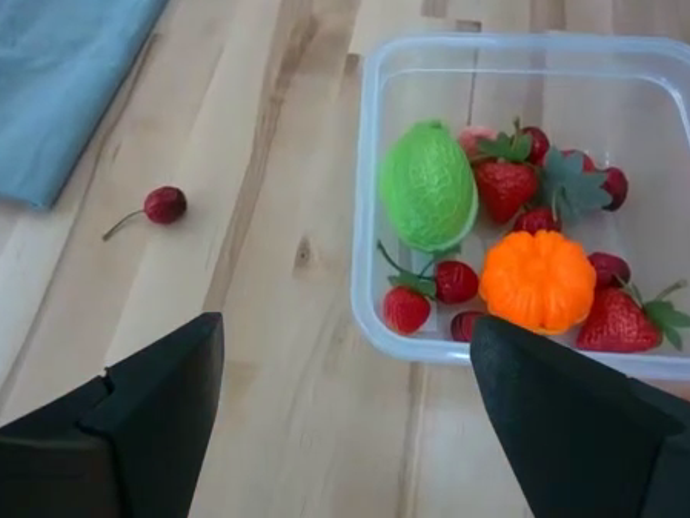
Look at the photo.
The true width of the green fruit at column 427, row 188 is 46 mm.
